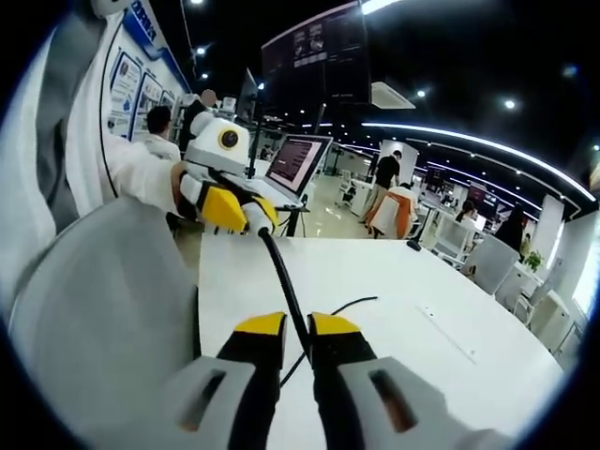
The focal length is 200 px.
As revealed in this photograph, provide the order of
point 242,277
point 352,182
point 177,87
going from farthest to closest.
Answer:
1. point 352,182
2. point 177,87
3. point 242,277

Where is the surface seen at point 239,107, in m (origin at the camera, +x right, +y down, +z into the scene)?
(-0.427, -0.835, 1.168)

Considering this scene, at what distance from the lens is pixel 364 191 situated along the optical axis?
3880 mm

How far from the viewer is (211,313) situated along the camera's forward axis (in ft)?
1.092

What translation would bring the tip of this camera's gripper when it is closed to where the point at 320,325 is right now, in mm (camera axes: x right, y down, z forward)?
(7, -8, -30)

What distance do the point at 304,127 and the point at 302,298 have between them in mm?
4586

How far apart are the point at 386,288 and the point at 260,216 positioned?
1.805ft

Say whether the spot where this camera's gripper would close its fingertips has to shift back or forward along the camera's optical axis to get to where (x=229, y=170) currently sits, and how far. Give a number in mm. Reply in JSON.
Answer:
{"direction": "forward", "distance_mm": 109}

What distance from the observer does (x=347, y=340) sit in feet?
0.256

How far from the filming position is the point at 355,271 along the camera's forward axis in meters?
0.620

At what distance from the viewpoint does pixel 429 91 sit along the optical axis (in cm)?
194.6

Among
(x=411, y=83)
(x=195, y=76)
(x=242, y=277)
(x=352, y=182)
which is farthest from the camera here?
(x=352, y=182)

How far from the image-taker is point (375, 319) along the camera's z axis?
16.53 inches

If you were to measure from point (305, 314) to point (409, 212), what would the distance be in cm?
233.7

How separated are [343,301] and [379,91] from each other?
10.434 ft

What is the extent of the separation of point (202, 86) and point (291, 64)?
4.017 metres

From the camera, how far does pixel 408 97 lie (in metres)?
2.289

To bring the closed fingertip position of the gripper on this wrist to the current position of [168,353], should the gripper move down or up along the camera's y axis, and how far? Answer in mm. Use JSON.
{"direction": "down", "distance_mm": 131}

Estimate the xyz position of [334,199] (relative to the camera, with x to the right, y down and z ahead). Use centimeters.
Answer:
(86.3, -66.7, 491.1)

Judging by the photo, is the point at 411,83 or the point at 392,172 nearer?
the point at 411,83

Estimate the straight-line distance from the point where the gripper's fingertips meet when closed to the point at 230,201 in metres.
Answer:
0.102

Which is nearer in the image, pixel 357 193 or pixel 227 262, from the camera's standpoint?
pixel 227 262

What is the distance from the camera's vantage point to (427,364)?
283 millimetres

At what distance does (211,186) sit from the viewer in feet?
0.515

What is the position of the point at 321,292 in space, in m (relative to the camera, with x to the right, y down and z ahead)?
(0.054, 0.171, 0.487)

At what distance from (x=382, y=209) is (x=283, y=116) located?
3385mm

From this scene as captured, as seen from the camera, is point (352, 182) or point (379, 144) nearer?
point (352, 182)
